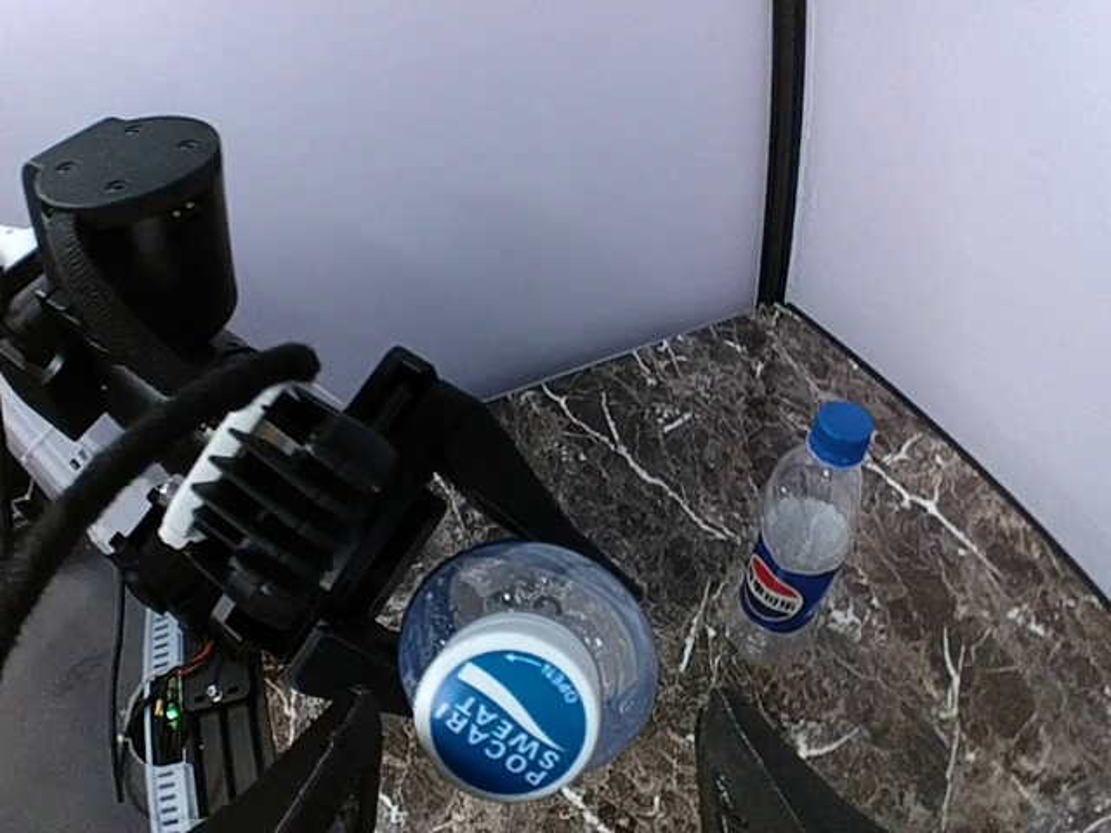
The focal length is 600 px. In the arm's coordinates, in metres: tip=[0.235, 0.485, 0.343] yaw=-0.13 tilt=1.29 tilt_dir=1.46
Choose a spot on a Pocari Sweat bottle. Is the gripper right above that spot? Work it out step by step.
Pocari Sweat bottle: at (530, 672)
Where the gripper would land: (541, 719)
Offset right in the image ≈ 0.000 m
Offset up in the image ≈ 0.002 m
Image right, in the arm's axes = (cos(yaw), sin(yaw)) = (cos(-0.13), sin(-0.13)) = (0.992, -0.130)
Image up, in the arm's axes = (-sin(yaw), cos(yaw)) = (0.130, 0.992)
Move = offset right · image right + offset up · image up = 0.000 · (0.992, -0.130) + 0.002 · (0.130, 0.992) = (0.000, 0.002) m
Target = tip + move = (0.235, 0.485) + (0.000, 0.002) = (0.235, 0.487) m
Distance to move = √(0.000² + 0.002²) = 0.002 m
Lined up (within 0.02 m)? 0.002 < 0.02, so yes
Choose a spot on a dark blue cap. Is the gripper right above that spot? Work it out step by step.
Dark blue cap: at (842, 429)
Where the gripper would land: (541, 719)
Offset right in the image ≈ 0.136 m
Offset up in the image ≈ 0.155 m
Image right, in the arm's axes = (cos(yaw), sin(yaw)) = (cos(-0.13), sin(-0.13)) = (0.992, -0.130)
Image up, in the arm's axes = (-sin(yaw), cos(yaw)) = (0.130, 0.992)
Move = offset right · image right + offset up · image up = 0.136 · (0.992, -0.130) + 0.155 · (0.130, 0.992) = (0.155, 0.136) m
Target = tip + move = (0.235, 0.485) + (0.155, 0.136) = (0.390, 0.621) m
Distance to move = √(0.155² + 0.136²) = 0.206 m
Lined up (within 0.02 m)? 0.206 ≥ 0.02, so no
